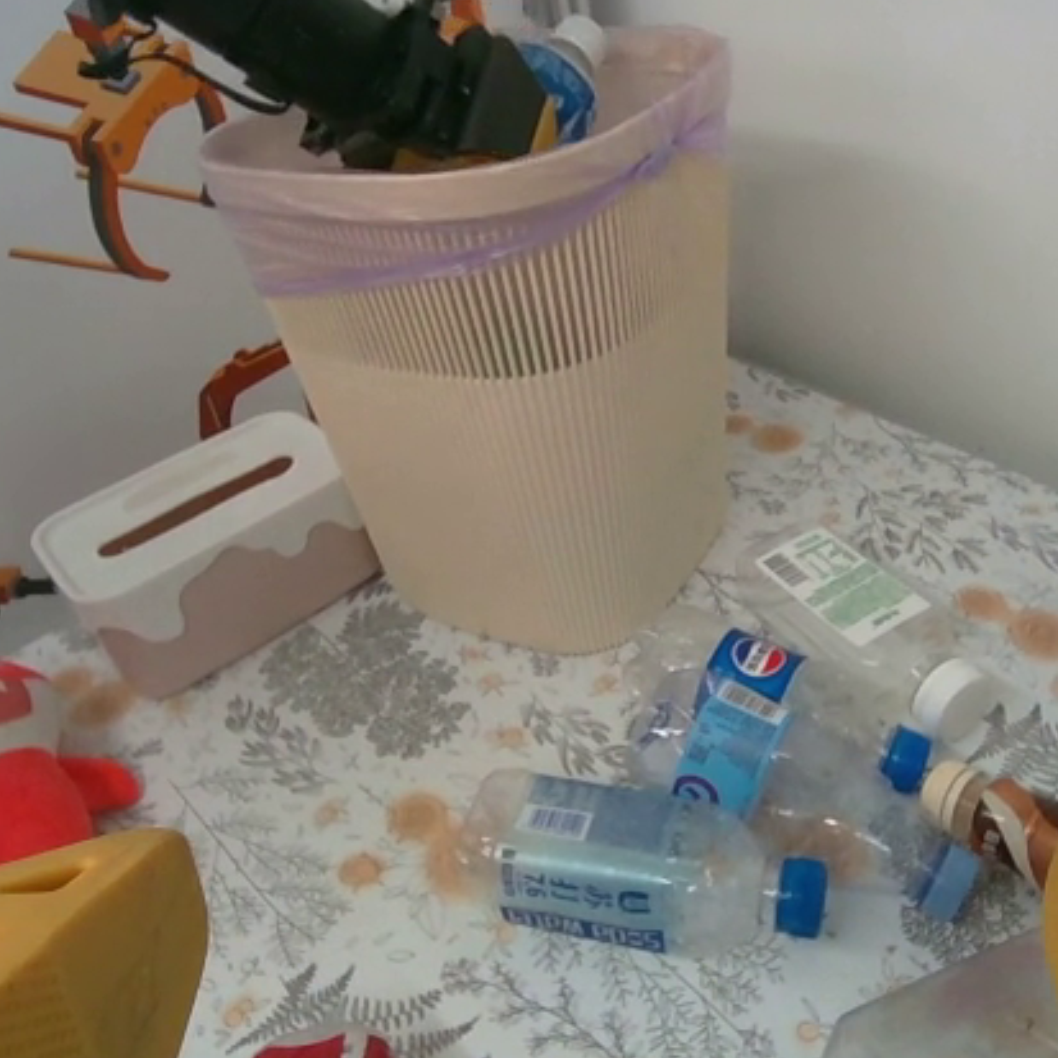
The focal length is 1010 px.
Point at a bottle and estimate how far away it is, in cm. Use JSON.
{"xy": [590, 859], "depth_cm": 43.1}
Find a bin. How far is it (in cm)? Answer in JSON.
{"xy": [503, 331], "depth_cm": 47.3}
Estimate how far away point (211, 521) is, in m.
0.619
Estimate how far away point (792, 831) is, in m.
0.469
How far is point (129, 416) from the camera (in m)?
0.750
